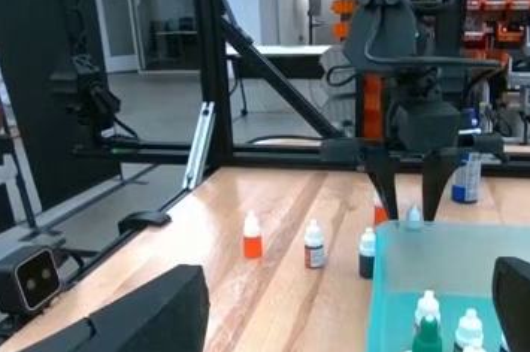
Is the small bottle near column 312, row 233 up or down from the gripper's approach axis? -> down
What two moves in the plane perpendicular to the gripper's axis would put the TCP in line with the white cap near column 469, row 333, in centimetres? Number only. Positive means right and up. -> 9.7, -14.1
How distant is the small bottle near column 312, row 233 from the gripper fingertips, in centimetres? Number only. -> 37.1
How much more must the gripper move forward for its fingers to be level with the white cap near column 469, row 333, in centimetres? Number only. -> 16.9
